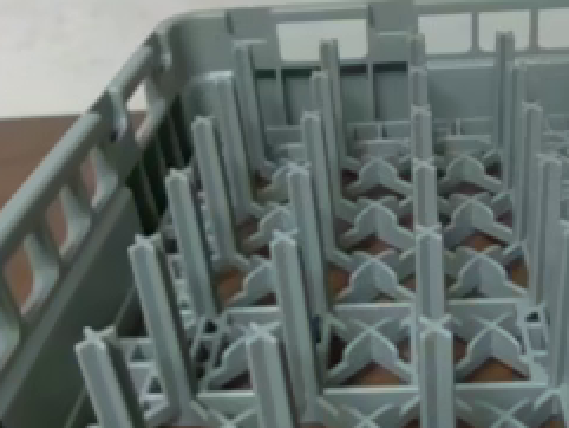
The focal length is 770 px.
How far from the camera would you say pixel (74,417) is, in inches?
12.9 in.
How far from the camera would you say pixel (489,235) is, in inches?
15.7 in.
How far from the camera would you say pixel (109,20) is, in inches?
24.0 in.
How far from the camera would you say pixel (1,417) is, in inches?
11.1 in.
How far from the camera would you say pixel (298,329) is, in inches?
12.0 in.
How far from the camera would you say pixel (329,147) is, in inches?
18.3 in.
